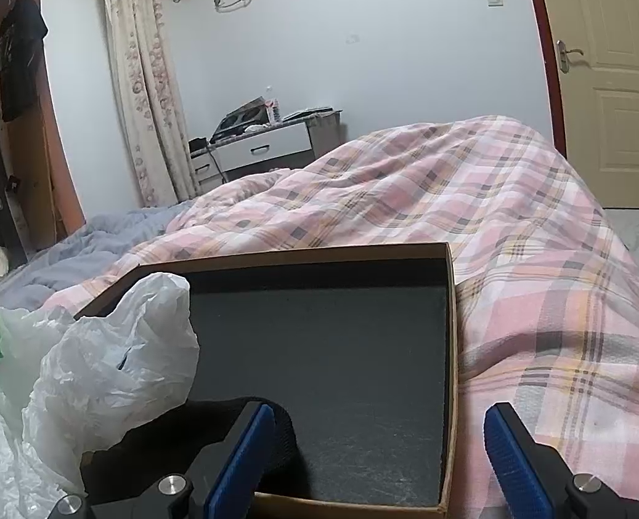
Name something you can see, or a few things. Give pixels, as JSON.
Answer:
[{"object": "white plastic bag", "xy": [89, 361]}, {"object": "brown box", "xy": [450, 385]}, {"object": "pink checked blanket", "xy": [551, 324]}]

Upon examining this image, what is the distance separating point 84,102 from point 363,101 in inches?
59.01

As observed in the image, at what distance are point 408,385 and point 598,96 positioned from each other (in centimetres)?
214.4

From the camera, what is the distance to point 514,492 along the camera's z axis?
73mm

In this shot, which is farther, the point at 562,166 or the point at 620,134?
the point at 620,134

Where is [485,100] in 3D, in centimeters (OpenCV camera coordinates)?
(84.4, -88.6, 177.8)

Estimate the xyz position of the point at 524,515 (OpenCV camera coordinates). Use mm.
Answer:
(46, 59, 64)

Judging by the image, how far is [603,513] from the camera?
4.7 centimetres

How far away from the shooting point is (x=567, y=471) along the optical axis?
0.211 feet

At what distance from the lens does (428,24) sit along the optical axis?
1.712m

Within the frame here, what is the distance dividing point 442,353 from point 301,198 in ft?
0.976

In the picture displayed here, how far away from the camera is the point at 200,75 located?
7.444 ft

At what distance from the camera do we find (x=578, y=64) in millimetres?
1468

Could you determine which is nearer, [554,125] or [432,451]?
[432,451]

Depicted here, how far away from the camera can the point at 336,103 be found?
6.817 ft

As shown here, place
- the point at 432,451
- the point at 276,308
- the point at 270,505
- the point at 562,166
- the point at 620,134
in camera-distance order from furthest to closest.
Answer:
the point at 620,134 > the point at 562,166 > the point at 276,308 > the point at 432,451 > the point at 270,505

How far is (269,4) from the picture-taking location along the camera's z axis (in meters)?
1.932

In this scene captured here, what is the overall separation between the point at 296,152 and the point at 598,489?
6.243 feet
